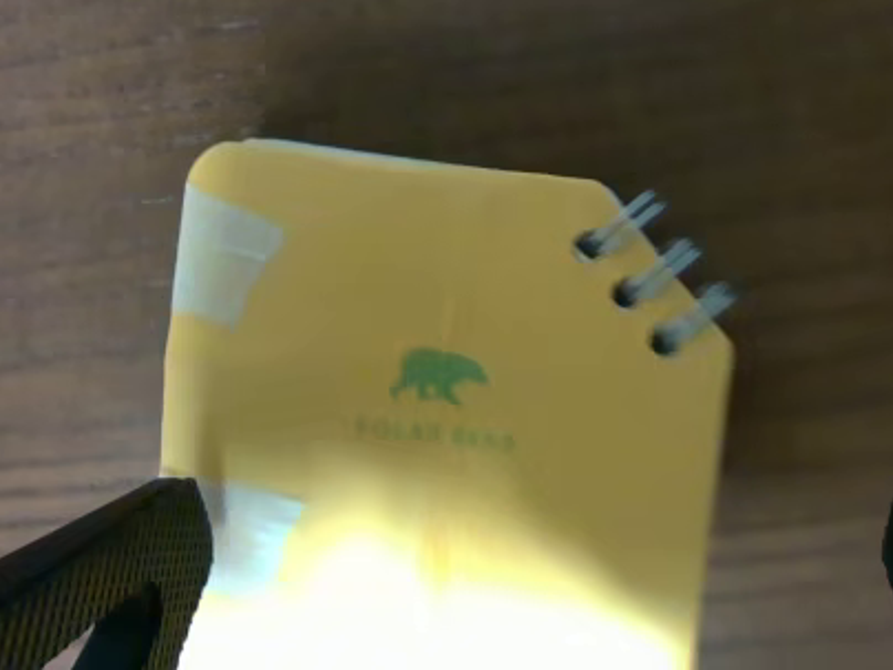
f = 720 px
<question>If the hand keeps moving straight where it points, how far until the fingertips are level with the yellow notepad seen at column 443, row 438?</question>
<answer>Ignoring sideways offset, the yellow notepad seen at column 443, row 438 is ahead of the fingertips along the tool axis by 0.006 metres.</answer>
<question>what's the side-to-side gap from the fingers to the yellow notepad seen at column 443, row 438</question>
<answer>The side-to-side move that centers the gripper on the yellow notepad seen at column 443, row 438 is 0.013 metres to the left.</answer>
<question>From what the wrist cam shows, up or down to be dead-on the yellow notepad seen at column 443, row 438?</question>
<answer>As shown by the wrist cam, the gripper reaches the yellow notepad seen at column 443, row 438 in aim by moving up.</answer>
